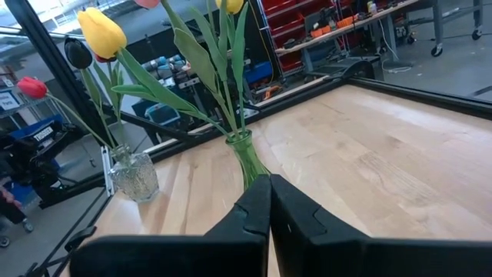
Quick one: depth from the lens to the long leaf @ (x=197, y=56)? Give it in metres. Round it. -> 0.26m.
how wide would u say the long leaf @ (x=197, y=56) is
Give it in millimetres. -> 21mm.
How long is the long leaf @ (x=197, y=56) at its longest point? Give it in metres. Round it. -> 0.07m.
